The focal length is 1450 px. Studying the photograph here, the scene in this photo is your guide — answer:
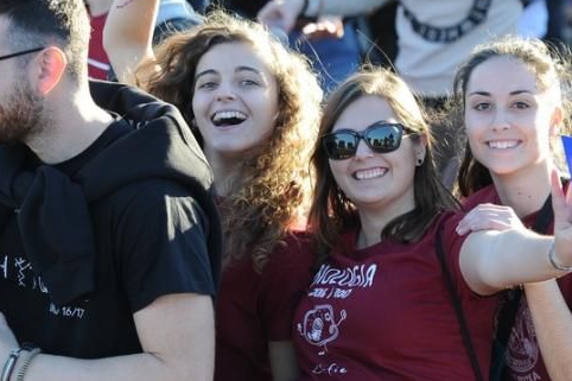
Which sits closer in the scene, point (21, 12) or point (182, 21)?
point (21, 12)

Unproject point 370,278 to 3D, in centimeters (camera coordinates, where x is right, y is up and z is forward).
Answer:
(19, -19, 322)

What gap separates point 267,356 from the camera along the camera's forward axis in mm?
3431

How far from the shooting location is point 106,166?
9.15 ft

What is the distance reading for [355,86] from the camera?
3.45 metres

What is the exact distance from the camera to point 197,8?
19.8ft

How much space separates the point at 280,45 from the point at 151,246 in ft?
3.66

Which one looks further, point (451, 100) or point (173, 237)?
point (451, 100)

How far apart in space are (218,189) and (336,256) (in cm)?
40

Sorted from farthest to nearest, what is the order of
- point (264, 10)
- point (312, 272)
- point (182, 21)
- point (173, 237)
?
point (264, 10)
point (182, 21)
point (312, 272)
point (173, 237)

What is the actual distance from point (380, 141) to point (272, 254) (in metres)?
0.37

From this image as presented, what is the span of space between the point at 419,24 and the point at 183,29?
1.42m

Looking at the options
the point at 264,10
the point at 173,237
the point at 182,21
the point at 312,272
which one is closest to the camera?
the point at 173,237

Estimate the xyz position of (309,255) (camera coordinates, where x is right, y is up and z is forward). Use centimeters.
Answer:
(5, -15, 343)

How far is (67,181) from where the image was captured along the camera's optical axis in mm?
2773

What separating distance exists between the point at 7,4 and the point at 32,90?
0.18 m

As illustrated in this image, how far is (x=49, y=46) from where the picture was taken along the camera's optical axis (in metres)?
2.85

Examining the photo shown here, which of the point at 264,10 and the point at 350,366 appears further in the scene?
the point at 264,10

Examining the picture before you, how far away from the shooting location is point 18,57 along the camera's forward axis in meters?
2.84

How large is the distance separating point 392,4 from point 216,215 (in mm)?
2998

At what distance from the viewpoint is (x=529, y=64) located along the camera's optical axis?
3.41m

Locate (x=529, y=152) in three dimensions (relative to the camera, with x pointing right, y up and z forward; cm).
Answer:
(56, 9, 331)

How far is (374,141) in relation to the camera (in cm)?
333
